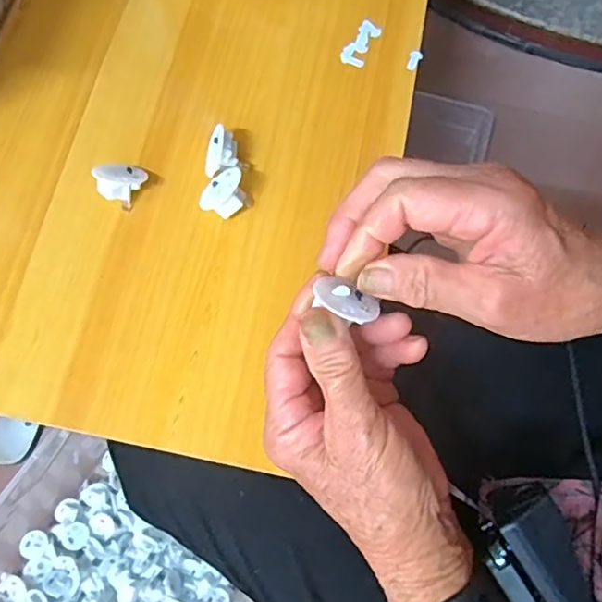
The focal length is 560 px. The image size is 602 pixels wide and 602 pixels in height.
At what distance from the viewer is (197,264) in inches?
13.72

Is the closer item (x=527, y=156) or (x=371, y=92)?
(x=371, y=92)

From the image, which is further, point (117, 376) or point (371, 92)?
point (371, 92)

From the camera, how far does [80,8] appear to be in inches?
16.79

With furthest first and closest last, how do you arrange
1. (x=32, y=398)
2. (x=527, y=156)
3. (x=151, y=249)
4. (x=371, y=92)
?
(x=527, y=156) → (x=371, y=92) → (x=151, y=249) → (x=32, y=398)

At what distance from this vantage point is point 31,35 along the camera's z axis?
41.0 cm

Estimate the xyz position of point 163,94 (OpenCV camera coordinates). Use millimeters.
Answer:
(-98, -146, 397)

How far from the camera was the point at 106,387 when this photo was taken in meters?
0.32

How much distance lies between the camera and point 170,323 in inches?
13.22

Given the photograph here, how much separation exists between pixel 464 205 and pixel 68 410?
0.24 m

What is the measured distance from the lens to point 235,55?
0.41 meters

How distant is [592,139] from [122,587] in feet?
3.35

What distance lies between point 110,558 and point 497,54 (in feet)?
3.50

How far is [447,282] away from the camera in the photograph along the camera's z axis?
242 mm

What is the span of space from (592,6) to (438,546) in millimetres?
1111

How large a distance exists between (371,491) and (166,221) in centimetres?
21.1

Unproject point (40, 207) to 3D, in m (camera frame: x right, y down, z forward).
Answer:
(-0.171, -0.061, 0.364)

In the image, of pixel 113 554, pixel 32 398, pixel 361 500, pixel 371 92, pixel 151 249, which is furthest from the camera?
pixel 113 554

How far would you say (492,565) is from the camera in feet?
0.89

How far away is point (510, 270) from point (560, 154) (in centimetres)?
87.4

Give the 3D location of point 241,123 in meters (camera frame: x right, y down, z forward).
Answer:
(-0.041, -0.123, 0.387)

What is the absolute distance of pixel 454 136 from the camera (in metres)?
1.00

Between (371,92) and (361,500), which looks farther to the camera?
(371,92)
